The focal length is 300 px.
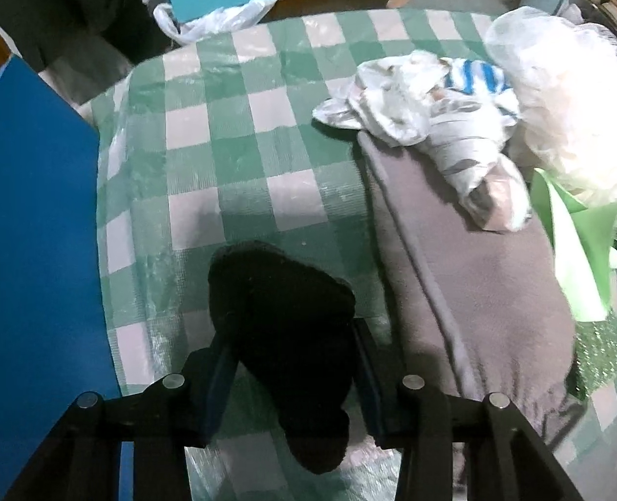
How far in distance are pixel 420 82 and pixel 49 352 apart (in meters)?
0.230

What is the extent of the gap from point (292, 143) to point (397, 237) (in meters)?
0.089

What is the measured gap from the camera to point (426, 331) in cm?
12.3

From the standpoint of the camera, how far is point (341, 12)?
0.631 ft

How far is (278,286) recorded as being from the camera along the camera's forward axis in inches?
3.61

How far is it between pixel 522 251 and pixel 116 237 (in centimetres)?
22.8

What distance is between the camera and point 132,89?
0.587ft

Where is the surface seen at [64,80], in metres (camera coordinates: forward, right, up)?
(0.388, -0.501, 0.354)

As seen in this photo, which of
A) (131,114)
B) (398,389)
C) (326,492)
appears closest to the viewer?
(398,389)

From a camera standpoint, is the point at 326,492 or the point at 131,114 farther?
the point at 131,114

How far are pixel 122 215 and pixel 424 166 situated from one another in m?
0.181

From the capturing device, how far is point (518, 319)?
0.339 ft

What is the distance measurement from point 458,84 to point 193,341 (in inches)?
8.20

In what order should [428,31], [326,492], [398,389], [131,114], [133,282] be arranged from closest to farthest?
[398,389], [326,492], [133,282], [131,114], [428,31]

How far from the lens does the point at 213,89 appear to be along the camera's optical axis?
185mm

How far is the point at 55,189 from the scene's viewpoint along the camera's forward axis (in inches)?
5.10

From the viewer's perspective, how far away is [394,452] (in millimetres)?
132

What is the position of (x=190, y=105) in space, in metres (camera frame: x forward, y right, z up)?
(0.180, -0.082, 0.102)

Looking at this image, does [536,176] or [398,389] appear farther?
[536,176]

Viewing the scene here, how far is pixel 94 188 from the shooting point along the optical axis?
17.4cm

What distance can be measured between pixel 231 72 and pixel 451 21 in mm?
215

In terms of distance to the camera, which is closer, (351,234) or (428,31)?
(351,234)

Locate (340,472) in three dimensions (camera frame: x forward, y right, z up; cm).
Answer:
(12.8, 1.9, -11.9)
